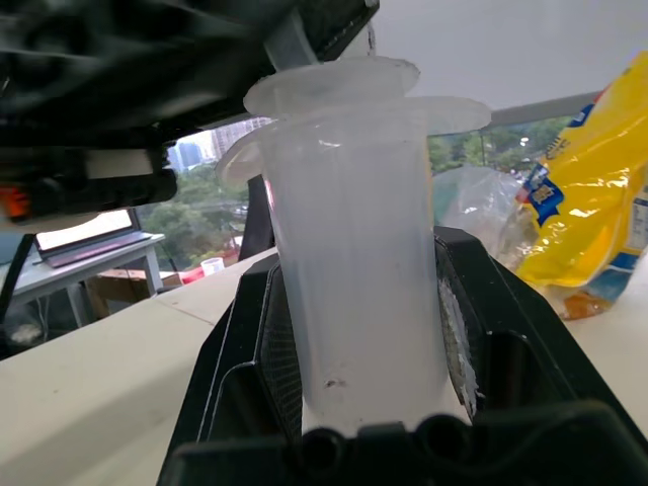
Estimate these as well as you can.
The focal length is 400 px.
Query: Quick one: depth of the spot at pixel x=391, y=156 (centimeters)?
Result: 7.3 centimeters
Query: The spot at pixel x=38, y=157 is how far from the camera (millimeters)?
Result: 88 millimeters
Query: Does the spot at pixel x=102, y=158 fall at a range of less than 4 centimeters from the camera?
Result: no
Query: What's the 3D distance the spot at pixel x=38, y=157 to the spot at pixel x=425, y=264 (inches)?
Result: 3.4 inches
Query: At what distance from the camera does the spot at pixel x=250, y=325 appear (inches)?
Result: 2.7 inches
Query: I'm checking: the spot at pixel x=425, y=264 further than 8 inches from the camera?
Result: no
